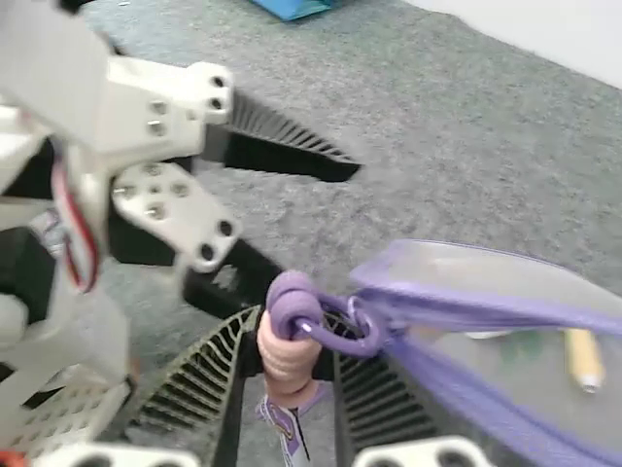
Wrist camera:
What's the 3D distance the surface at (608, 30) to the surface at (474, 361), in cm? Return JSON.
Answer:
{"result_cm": 38.3}
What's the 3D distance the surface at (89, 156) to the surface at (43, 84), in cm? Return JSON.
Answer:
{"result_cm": 2.3}
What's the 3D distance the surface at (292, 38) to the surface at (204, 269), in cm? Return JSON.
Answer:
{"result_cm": 44.8}
